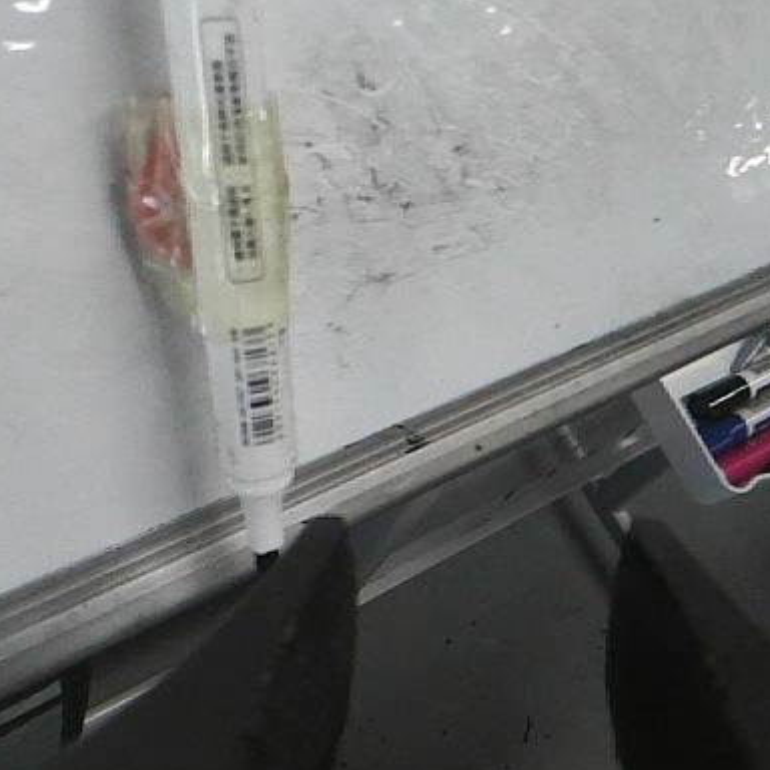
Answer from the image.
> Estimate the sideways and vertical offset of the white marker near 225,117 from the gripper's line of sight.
Correction is 4.3 cm left and 4.4 cm up.
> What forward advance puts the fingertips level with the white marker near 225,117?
Roughly 6.7 cm ahead of the tips.
